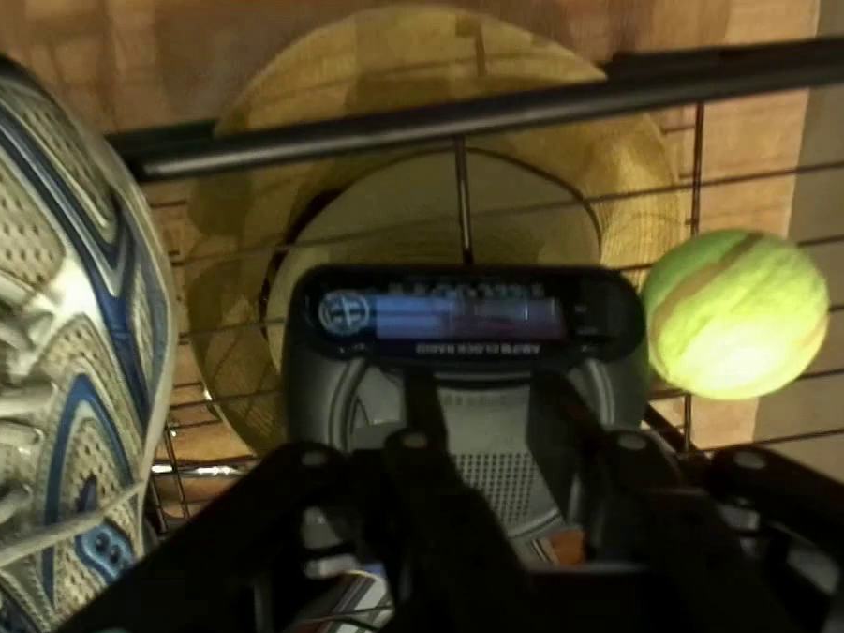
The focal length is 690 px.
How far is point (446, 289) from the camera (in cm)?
25.2
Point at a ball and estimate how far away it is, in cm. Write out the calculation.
Pixel: (735, 292)
Edges: (726, 231), (748, 397)
Apparent size = √((748 − 726)² + (397 − 231)²) = 167 px
True size ≈ 6.1 cm
Distance from the camera = focal length × true size / apparent size = 690 × 6.1 / 167 = 25.2 cm
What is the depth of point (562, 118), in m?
0.256
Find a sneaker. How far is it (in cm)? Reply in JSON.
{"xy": [2, 322], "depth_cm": 21.2}
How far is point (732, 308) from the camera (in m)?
0.242
